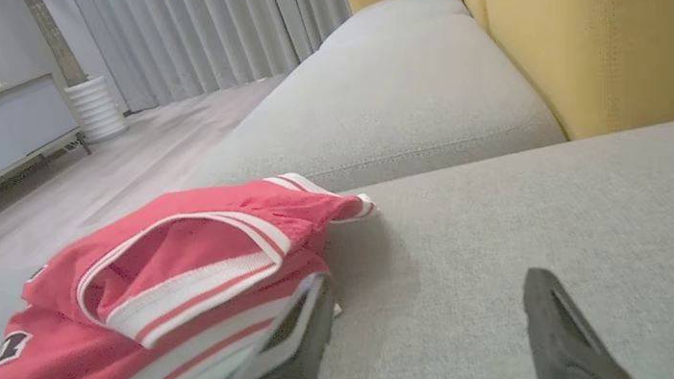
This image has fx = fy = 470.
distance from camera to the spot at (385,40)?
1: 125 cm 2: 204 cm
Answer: 1
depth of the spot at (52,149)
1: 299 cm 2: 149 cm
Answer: 1
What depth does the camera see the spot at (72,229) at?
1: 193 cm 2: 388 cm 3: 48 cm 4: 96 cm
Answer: 1
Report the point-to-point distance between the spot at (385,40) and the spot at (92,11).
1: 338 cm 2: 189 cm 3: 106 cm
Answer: 1
